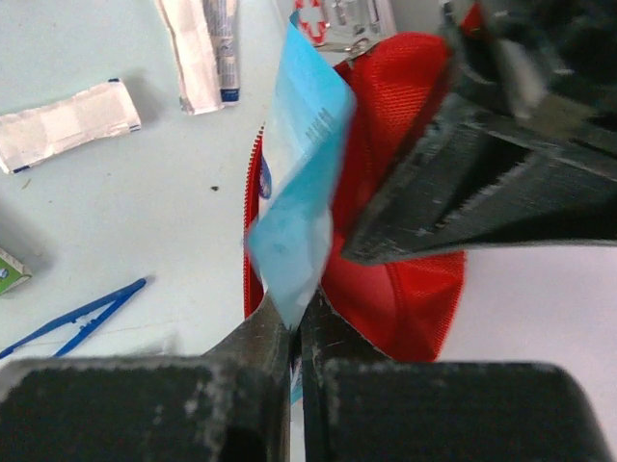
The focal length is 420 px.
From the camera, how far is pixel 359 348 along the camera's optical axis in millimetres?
83

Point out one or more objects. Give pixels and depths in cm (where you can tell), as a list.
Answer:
- light blue packet (302, 192)
- red pouch (397, 279): 16.3 cm

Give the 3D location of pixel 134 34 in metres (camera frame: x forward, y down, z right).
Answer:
(0.254, -0.123, -0.108)

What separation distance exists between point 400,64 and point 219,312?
29.8 centimetres

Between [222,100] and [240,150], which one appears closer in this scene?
[222,100]

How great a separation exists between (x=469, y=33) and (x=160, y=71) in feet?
0.734

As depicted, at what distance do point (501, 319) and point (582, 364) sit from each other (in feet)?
0.305

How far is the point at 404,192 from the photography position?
122mm

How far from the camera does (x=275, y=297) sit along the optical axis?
0.112m

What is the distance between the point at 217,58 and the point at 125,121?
7.6cm

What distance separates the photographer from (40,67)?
236 millimetres

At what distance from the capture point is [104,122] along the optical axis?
0.829 ft

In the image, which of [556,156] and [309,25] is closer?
[556,156]

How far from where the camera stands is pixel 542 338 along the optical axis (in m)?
0.447

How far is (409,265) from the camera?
157 mm

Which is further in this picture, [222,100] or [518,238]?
[222,100]

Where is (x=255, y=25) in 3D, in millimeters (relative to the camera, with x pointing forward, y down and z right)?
(290, -145, -37)

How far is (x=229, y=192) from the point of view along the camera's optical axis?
326 mm
